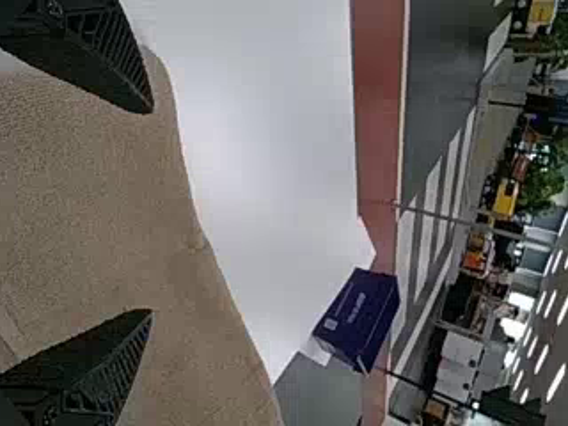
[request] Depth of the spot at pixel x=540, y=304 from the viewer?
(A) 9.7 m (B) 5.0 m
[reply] (A) 9.7 m
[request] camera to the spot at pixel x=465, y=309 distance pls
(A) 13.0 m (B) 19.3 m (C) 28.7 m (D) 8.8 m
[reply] (D) 8.8 m
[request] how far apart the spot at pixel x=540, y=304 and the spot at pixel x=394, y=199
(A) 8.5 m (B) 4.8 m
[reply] (A) 8.5 m
